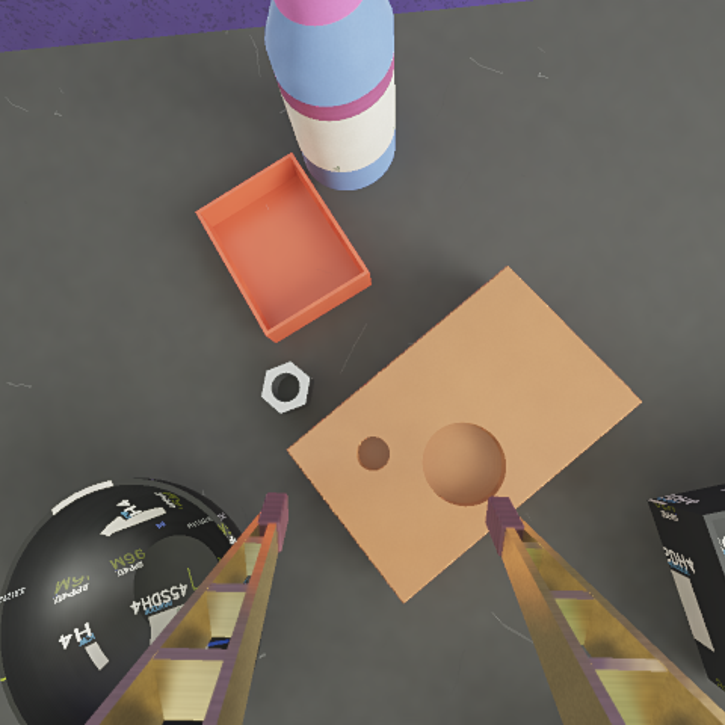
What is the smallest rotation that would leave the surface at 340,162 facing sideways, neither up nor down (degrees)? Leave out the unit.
0
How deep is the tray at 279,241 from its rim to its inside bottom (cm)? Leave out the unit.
1.4
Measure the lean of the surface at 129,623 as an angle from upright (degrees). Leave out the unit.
54
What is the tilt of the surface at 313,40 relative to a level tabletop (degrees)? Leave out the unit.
63
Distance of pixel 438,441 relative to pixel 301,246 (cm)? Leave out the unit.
10.8
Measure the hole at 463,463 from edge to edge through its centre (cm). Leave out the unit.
3.0
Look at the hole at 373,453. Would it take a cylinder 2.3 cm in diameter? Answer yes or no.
No.
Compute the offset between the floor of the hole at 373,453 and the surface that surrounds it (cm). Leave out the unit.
0.8
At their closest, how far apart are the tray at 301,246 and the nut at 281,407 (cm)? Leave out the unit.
1.3
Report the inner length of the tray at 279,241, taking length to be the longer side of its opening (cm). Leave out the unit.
6.5
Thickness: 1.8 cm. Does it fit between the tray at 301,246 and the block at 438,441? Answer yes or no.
Yes.
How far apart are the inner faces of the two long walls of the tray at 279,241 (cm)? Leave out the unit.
4.8
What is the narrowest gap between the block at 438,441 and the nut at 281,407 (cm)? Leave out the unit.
1.1
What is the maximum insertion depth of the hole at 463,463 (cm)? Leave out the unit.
0.7
